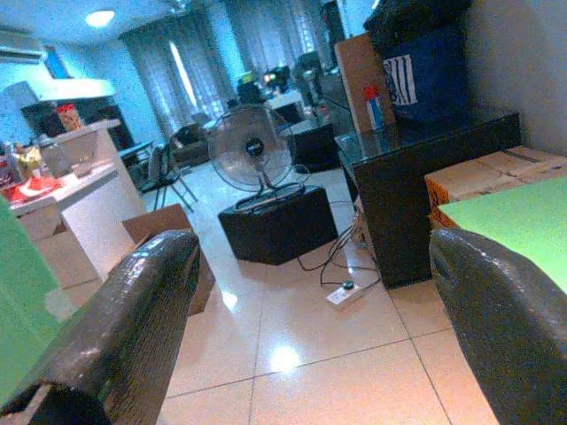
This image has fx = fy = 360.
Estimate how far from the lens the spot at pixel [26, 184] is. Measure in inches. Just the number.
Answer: 55
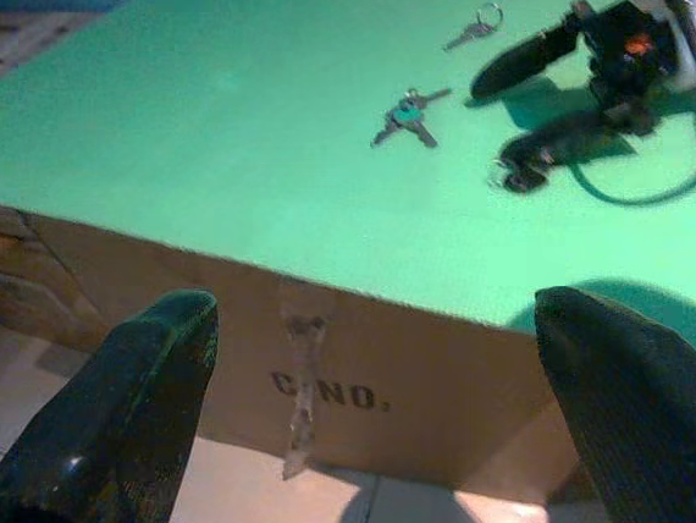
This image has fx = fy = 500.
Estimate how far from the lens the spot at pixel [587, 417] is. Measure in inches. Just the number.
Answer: 3
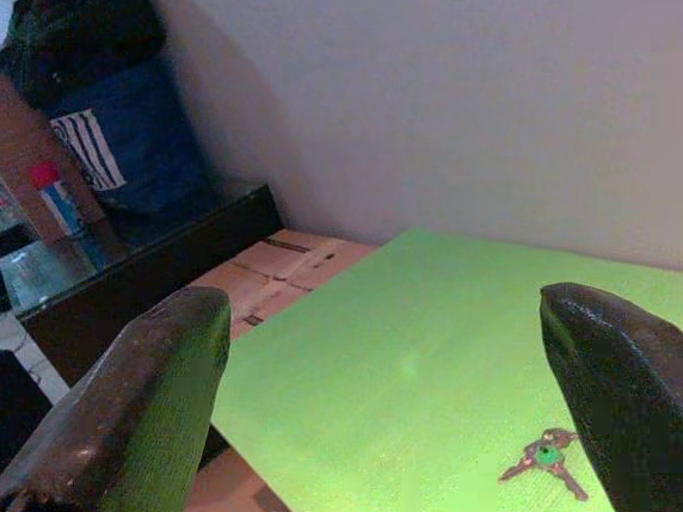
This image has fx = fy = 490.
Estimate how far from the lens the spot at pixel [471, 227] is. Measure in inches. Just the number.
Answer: 28
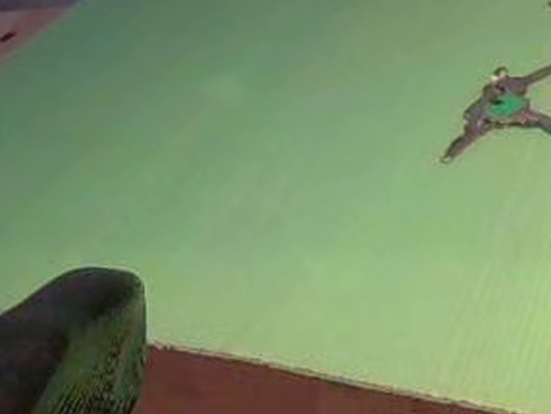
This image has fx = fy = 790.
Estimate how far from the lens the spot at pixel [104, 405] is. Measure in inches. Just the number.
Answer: 3
